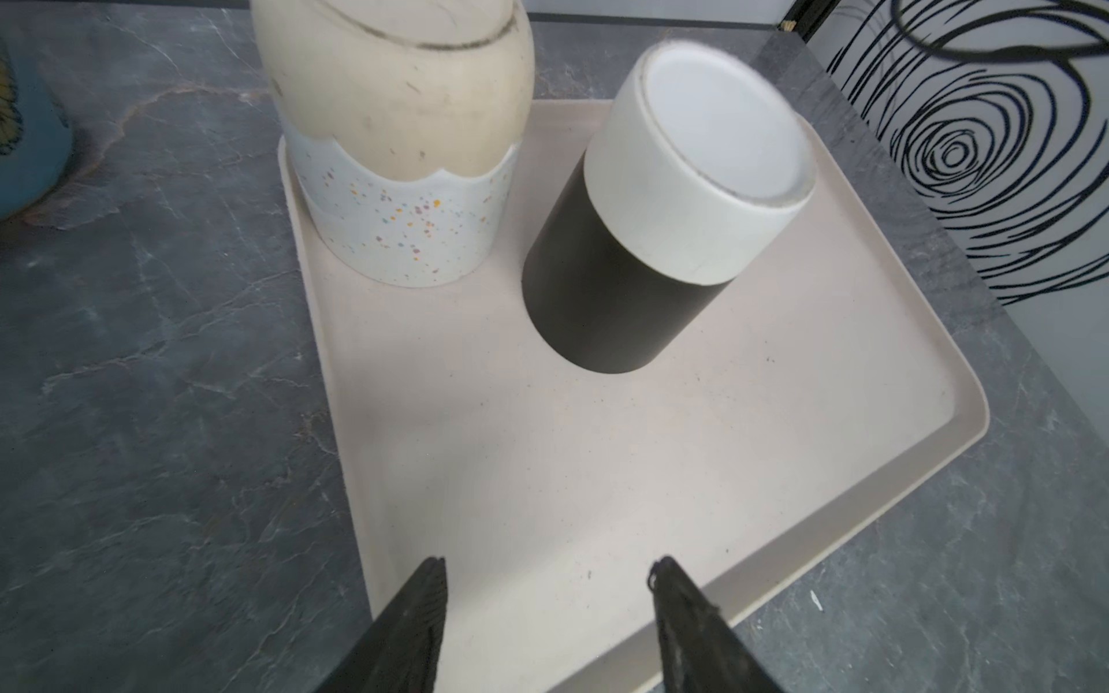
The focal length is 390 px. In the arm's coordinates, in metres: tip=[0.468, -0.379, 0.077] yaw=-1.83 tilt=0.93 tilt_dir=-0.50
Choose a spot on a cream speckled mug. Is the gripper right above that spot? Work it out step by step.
Cream speckled mug: pixel (408, 120)
Where the gripper would land: (496, 564)
Offset right in the picture ≈ -0.047 m
Offset up in the picture ≈ 0.110 m
Picture right, in the arm's axes = (cos(yaw), sin(yaw)) = (cos(-1.83), sin(-1.83)) = (-0.256, -0.967)
Picture up, in the arm's axes = (-sin(yaw), cos(yaw)) = (0.967, -0.256)
Move = offset right * picture right + offset up * picture up = -0.047 * (-0.256, -0.967) + 0.110 * (0.967, -0.256) = (0.118, 0.017) m
New position = tip + move = (0.468, -0.379) + (0.118, 0.017) = (0.586, -0.362) m
Distance to move = sqrt(0.118^2 + 0.017^2) = 0.119 m
Lined up (within 0.02 m)? 0.119 >= 0.02, so no
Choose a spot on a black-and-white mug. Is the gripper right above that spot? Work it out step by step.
Black-and-white mug: pixel (630, 240)
Where the gripper would land: (496, 564)
Offset right in the picture ≈ 0.028 m
Offset up in the picture ≈ 0.095 m
Picture right, in the arm's axes = (cos(yaw), sin(yaw)) = (cos(-1.83), sin(-1.83)) = (-0.256, -0.967)
Picture up, in the arm's axes = (-sin(yaw), cos(yaw)) = (0.967, -0.256)
Move = offset right * picture right + offset up * picture up = 0.028 * (-0.256, -0.967) + 0.095 * (0.967, -0.256) = (0.085, -0.051) m
New position = tip + move = (0.468, -0.379) + (0.085, -0.051) = (0.553, -0.430) m
Distance to move = sqrt(0.085^2 + (-0.051)^2) = 0.099 m
Lined up (within 0.02 m)? 0.099 >= 0.02, so no
